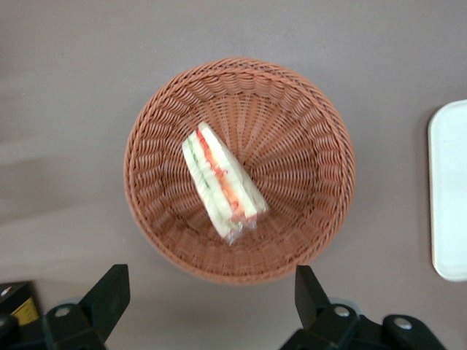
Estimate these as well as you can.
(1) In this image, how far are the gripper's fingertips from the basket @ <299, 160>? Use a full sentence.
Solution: The distance from the fingertips to the basket @ <299, 160> is 25.6cm.
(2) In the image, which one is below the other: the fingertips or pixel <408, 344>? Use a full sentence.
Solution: In the image, pixel <408, 344> is below the fingertips.
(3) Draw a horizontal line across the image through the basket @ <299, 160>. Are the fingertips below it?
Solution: Yes.
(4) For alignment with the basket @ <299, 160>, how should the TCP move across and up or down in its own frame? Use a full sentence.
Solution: The alignment correction needed for the basket @ <299, 160> in the tool frame is 10.1cm to the right and 3.9cm up.
